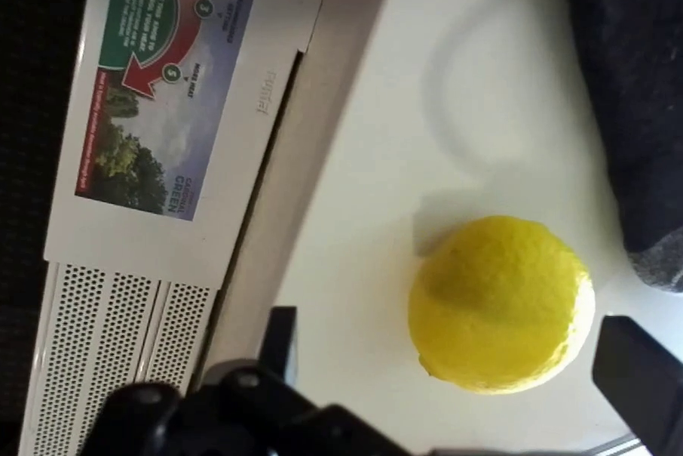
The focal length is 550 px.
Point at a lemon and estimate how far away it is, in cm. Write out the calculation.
Position in the image: (500, 299)
Endpoints: (430, 374), (566, 245)
Size in pixels = sqrt((566 - 430)^2 + (374 - 245)^2) = 187 px
True size: about 7.1 cm
Depth = focal length * true size / size in pixels = 550 * 7.1 / 187 = 20.9 cm
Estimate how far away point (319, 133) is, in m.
0.237
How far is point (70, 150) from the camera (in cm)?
34.8
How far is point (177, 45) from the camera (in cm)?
33.5
